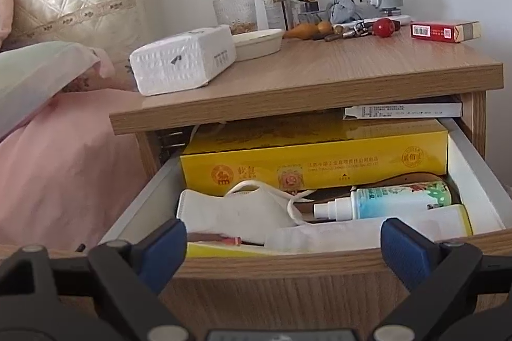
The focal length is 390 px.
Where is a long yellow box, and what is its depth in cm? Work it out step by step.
Position in the image: (303, 151)
Endpoints: (181, 164), (447, 137)
Apparent size = √((447 - 181)² + (164 - 137)²) = 267 px
Actual size ≈ 27.8 cm
Depth = focal length · actual size / apparent size = 390 · 27.8 / 267 = 40.6 cm
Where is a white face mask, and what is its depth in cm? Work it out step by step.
Position in the image: (248, 217)
Endpoints: (180, 199), (303, 221)
Apparent size = √((303 - 180)² + (221 - 199)²) = 125 px
Actual size ≈ 11.7 cm
Depth = focal length · actual size / apparent size = 390 · 11.7 / 125 = 36.5 cm
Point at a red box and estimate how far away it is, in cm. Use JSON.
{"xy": [447, 31], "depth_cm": 44.3}
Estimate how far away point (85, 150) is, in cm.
47.8
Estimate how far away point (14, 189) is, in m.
0.35
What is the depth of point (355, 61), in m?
0.42
